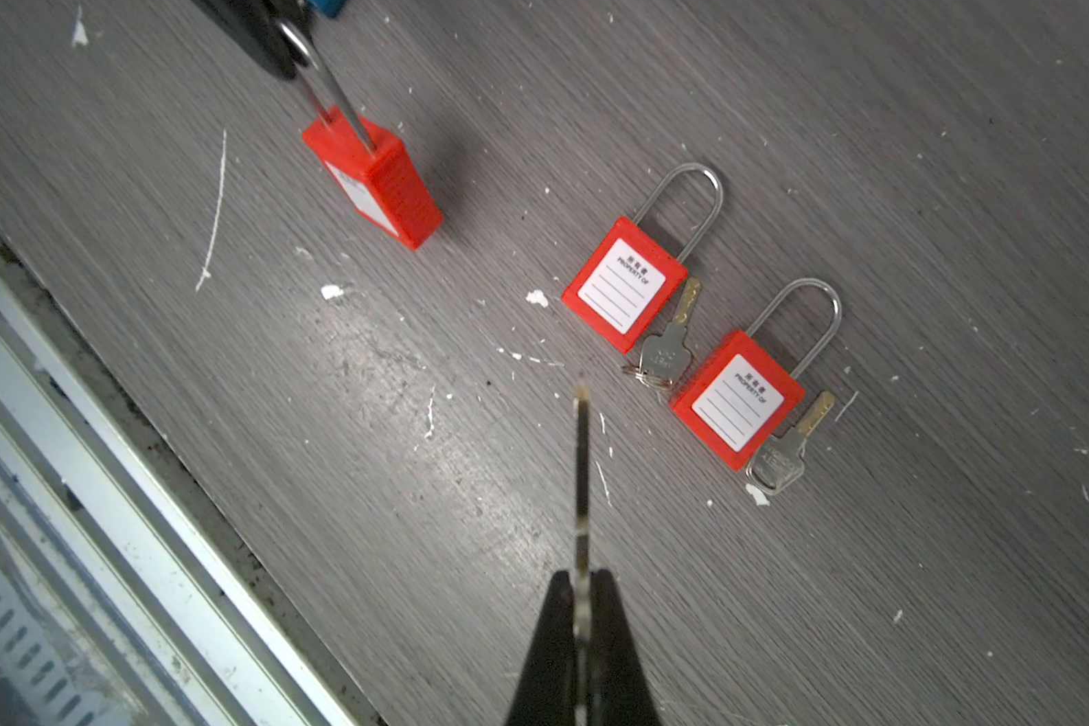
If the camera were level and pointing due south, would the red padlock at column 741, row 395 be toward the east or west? West
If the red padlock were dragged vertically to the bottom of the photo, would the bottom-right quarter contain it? Yes
